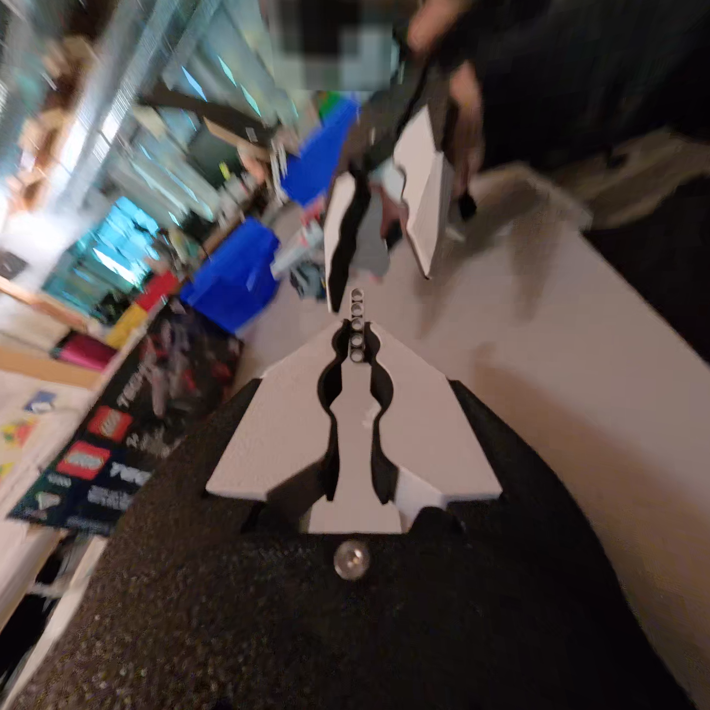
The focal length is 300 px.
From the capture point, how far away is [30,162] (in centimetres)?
441.6

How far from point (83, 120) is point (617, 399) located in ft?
23.279

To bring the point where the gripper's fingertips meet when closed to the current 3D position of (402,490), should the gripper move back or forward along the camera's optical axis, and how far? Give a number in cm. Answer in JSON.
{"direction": "back", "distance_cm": 8.4}

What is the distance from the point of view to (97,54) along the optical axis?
4.117 meters

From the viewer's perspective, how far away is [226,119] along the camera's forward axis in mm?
1051

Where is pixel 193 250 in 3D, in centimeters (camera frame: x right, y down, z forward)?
(-240.1, -155.8, 444.1)

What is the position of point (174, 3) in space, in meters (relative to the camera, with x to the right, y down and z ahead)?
(-2.509, -4.881, 4.137)

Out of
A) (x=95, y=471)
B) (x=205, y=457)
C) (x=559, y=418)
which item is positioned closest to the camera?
(x=205, y=457)

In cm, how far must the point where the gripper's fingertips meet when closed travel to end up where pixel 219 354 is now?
39.1

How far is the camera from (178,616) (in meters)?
0.044

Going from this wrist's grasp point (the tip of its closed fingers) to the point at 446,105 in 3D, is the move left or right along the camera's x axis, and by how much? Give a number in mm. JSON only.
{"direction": "right", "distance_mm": 50}

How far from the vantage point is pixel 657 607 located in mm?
102

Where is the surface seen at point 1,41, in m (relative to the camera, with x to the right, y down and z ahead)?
(-2.888, -2.564, 2.435)

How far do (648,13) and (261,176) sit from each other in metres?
4.364

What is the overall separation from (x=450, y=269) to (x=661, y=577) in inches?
9.10

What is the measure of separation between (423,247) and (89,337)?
2.112ft

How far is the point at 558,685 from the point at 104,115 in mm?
7113

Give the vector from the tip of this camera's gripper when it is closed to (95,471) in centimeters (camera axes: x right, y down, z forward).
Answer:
(-25.5, 12.9, 13.9)

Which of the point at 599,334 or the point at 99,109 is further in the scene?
the point at 99,109

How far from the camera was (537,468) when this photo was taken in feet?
0.228

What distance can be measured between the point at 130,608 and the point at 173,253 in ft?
18.228

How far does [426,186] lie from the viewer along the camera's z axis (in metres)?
0.155

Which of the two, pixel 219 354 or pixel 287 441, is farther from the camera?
pixel 219 354

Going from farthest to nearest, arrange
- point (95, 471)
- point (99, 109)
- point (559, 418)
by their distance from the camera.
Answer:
point (99, 109) > point (95, 471) > point (559, 418)

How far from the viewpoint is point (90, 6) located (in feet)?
12.243

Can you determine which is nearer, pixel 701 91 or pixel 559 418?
pixel 559 418

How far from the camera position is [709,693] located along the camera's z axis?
3.44 inches
